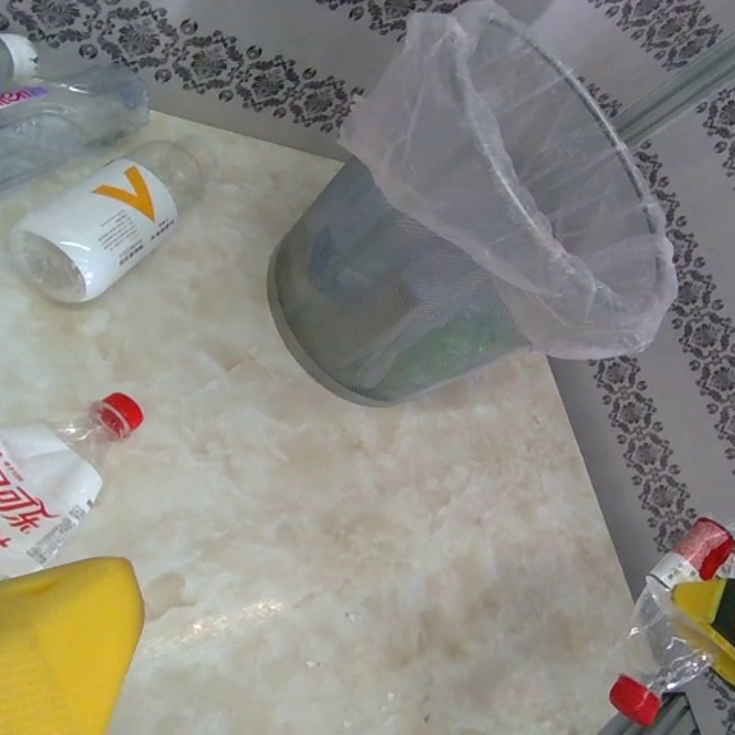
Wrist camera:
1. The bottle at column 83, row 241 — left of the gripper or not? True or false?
true
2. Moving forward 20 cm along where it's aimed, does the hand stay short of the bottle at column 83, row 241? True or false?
true
